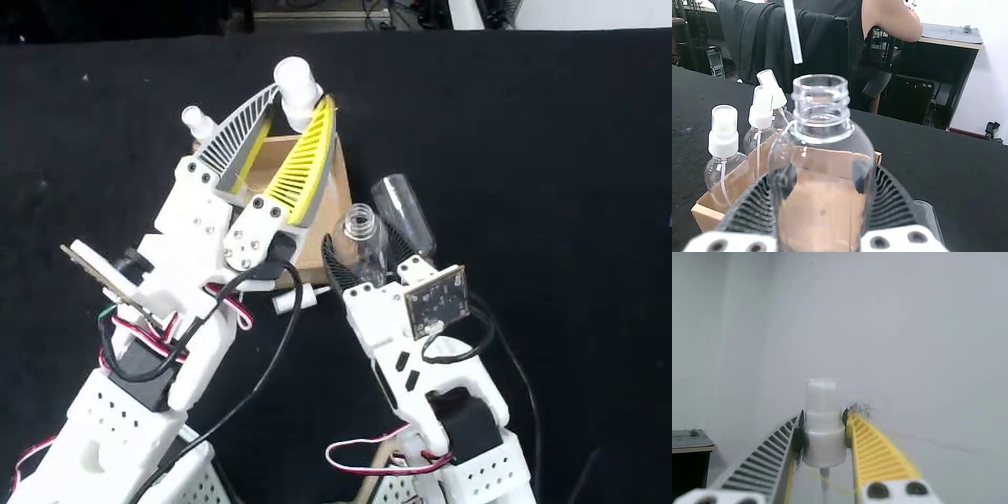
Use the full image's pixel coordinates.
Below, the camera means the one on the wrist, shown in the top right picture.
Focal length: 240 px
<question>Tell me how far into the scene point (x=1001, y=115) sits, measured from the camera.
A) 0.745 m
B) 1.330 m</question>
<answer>B</answer>
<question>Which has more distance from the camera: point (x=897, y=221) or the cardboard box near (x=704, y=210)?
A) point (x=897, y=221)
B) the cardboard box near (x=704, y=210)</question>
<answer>B</answer>
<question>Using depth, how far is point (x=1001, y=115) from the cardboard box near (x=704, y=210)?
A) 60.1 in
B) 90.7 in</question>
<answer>A</answer>
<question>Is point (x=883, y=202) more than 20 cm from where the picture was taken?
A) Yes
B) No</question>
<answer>B</answer>
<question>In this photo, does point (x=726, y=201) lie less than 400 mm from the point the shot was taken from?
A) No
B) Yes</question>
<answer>B</answer>
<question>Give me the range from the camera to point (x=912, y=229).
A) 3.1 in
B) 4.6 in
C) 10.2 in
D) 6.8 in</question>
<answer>A</answer>
